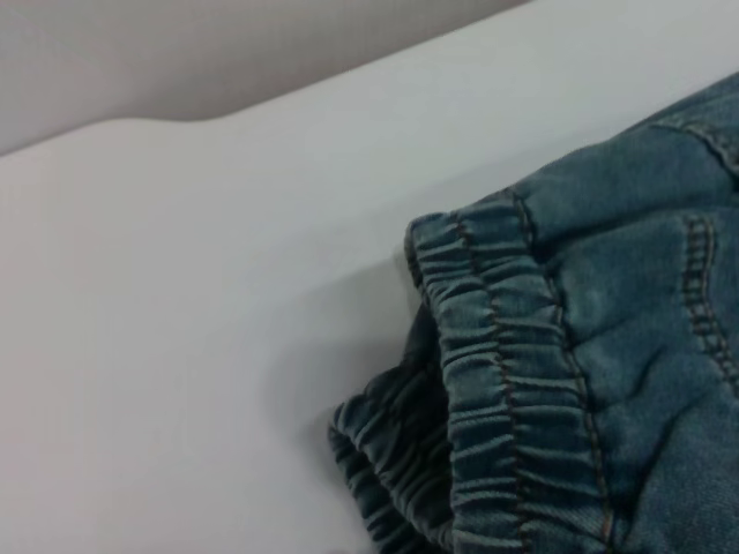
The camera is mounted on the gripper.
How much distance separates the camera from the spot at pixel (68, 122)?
Roughly 336 mm
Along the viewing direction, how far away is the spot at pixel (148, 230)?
Roughly 302 mm
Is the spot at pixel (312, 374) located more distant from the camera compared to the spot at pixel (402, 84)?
No
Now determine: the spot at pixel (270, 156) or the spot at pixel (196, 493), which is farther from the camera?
The spot at pixel (270, 156)
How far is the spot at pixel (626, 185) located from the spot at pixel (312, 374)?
Roughly 126 mm
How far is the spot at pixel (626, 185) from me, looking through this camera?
Roughly 207 mm
